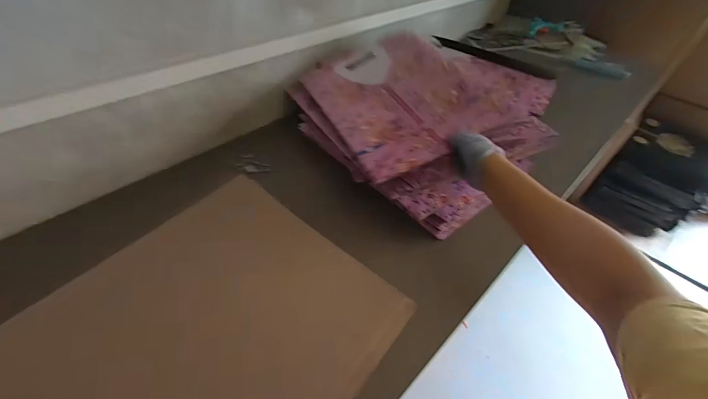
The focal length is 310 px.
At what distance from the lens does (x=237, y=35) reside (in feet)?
1.998

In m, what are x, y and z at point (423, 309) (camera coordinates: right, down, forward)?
(0.132, 0.209, 0.589)

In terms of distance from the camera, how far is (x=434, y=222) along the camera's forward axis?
52.1 cm

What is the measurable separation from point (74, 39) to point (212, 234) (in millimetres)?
365

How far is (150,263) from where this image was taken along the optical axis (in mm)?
527

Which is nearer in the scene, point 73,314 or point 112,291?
point 73,314

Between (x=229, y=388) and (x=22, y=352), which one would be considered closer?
(x=22, y=352)

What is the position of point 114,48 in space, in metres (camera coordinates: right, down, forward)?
(-0.392, -0.248, 0.508)

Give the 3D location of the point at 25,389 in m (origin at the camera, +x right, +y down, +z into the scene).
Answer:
(-0.387, 0.224, 0.365)

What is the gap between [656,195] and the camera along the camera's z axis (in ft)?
4.259

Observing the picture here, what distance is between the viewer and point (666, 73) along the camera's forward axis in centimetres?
107.4

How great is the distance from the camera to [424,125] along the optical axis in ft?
1.836

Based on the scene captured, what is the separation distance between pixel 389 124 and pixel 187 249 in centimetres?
43.6

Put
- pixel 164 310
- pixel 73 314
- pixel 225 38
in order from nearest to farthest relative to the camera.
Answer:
pixel 73 314, pixel 164 310, pixel 225 38

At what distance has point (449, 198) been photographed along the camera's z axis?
1.731 feet

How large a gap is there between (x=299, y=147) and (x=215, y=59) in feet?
0.761

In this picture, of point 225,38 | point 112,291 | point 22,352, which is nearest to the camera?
point 22,352

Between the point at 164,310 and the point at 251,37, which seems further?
the point at 251,37

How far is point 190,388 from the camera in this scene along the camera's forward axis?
0.525m

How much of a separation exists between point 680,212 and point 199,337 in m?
1.812

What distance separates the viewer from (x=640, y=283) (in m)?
0.308

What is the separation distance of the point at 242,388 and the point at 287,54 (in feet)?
2.223

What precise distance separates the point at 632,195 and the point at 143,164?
1.793m
